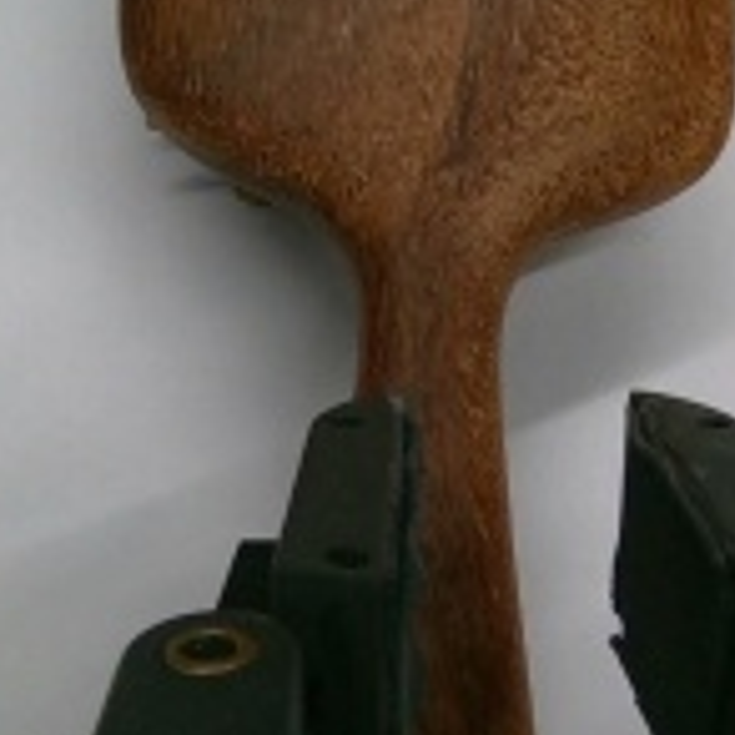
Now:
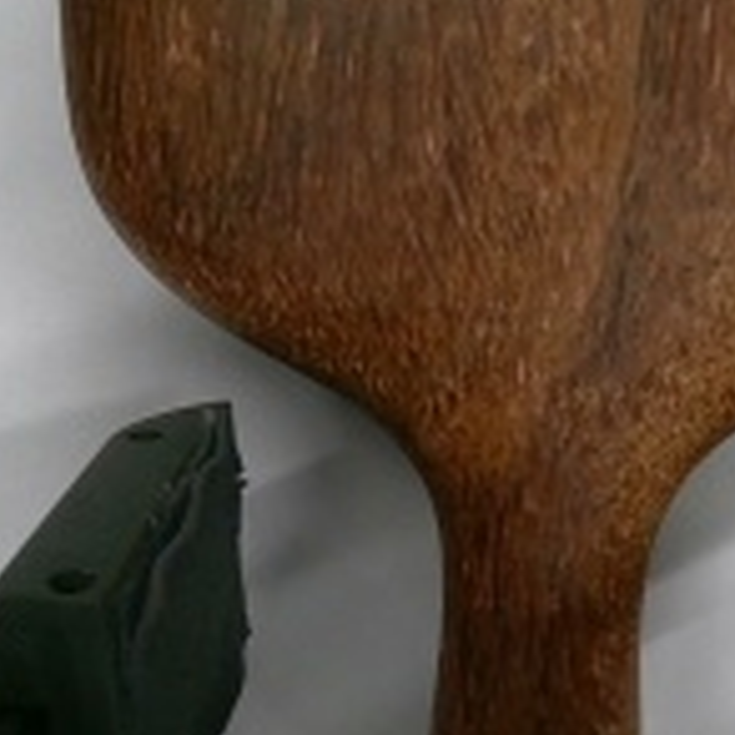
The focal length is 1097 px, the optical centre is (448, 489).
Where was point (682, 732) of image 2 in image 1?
[555, 534]
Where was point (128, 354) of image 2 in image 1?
[139, 259]
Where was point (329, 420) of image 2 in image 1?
[283, 306]
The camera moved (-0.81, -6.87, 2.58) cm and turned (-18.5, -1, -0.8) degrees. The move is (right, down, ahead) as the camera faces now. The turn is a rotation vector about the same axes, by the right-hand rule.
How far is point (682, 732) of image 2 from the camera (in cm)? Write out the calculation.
In image 1: (555, 534)
Lens distortion: small
Without the rotation = (555, 534) rotated by (18.5, 1, 0.8) degrees = (581, 173)
Disparity in y = 173 − 732 = -559 px
Pixels from centre = 173 − 489 = -316 px
Depth = (focal length × move down − pixels from centre × move ahead) / disparity = (1097 × (-6.87) − (-316) × 2.58) / (-559) = (-7536.39 − (-815.28)) / (-559) = -6721.11 / (-559) = 12.0 cm
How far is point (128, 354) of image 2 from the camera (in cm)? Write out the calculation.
In image 1: (139, 259)
Lens distortion: small
Without the rotation = (139, 259) rotated by (18.5, 1, 0.8) degrees = (126, -156)
Disparity in y = -156 − 354 = -510 px
Pixels from centre = -156 − 489 = -645 px
Depth = (focal length × move down − pixels from centre × move ahead) / disparity = (1097 × (-6.87) − (-645) × 2.58) / (-510) = (-7536.39 − (-1664.1)) / (-510) = -5872.29 / (-510) = 11.5 cm
